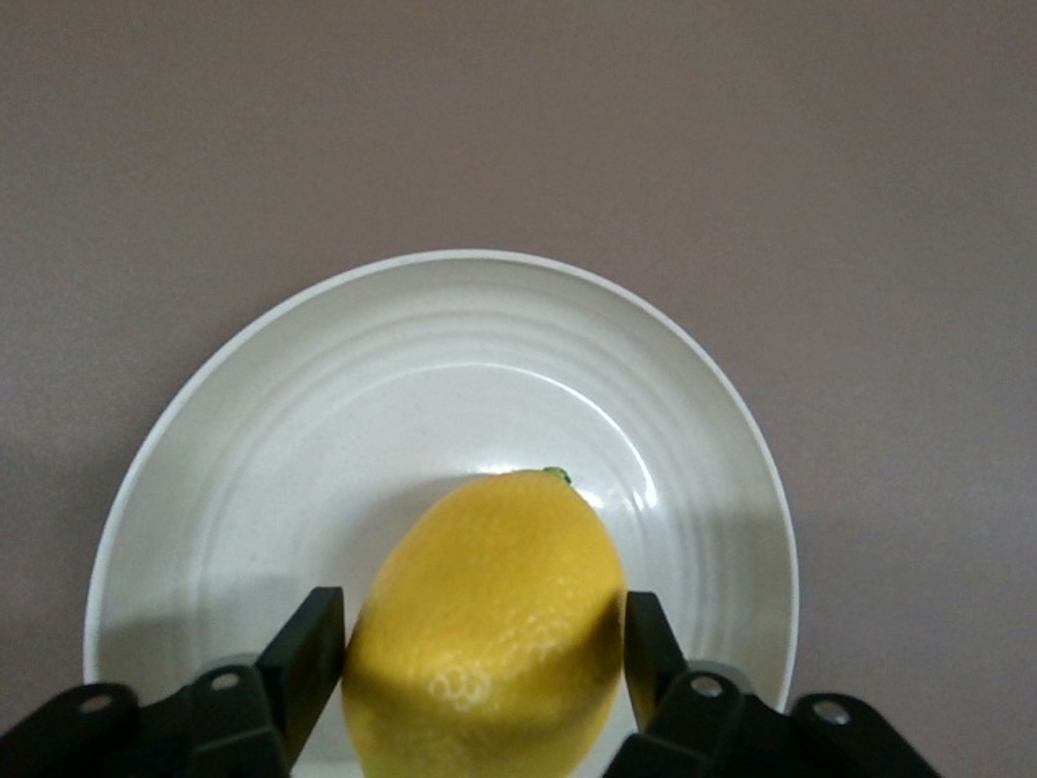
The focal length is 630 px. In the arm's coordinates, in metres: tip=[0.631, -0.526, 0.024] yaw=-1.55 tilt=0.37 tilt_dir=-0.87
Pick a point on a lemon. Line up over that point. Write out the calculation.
Lemon: at (483, 655)
Where the gripper would land: (484, 633)
Offset right in the image ≈ -0.008 m
Offset up in the image ≈ 0.004 m
Image right, in the arm's axes = (cos(yaw), sin(yaw)) = (cos(-1.55), sin(-1.55)) = (0.021, -1.000)
Image up, in the arm's axes = (-sin(yaw), cos(yaw)) = (1.000, 0.021)
Move = offset right · image right + offset up · image up = -0.008 · (0.021, -1.000) + 0.004 · (1.000, 0.021) = (0.004, 0.008) m
New position = tip + move = (0.631, -0.526) + (0.004, 0.008) = (0.635, -0.518) m
Distance to move = √(0.004² + 0.008²) = 0.009 m
Lined up to begin with (within 0.02 m)? 0.009 < 0.02, so yes
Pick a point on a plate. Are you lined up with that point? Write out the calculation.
Plate: at (415, 373)
Where the gripper would land: (484, 633)
Offset right in the image ≈ -0.016 m
Offset up in the image ≈ 0.071 m
Image right, in the arm's axes = (cos(yaw), sin(yaw)) = (cos(-1.55), sin(-1.55)) = (0.021, -1.000)
Image up, in the arm's axes = (-sin(yaw), cos(yaw)) = (1.000, 0.021)
Move = offset right · image right + offset up · image up = -0.016 · (0.021, -1.000) + 0.071 · (1.000, 0.021) = (0.071, 0.017) m
New position = tip + move = (0.631, -0.526) + (0.071, 0.017) = (0.702, -0.509) m
Distance to move = √(0.071² + 0.017²) = 0.073 m
Lined up (within 0.02 m)? 0.073 ≥ 0.02, so no
